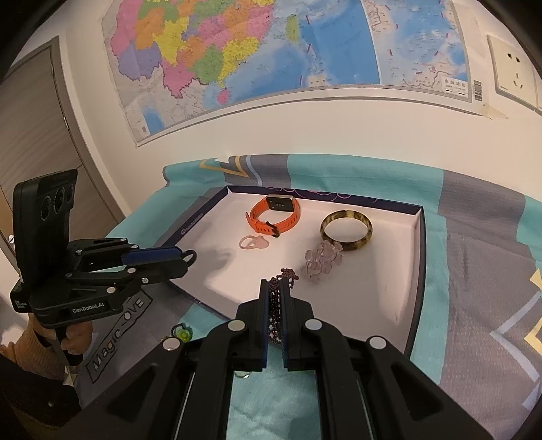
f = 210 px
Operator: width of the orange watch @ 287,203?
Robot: 6.8 cm
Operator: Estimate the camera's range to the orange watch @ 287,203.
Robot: 28.2 cm
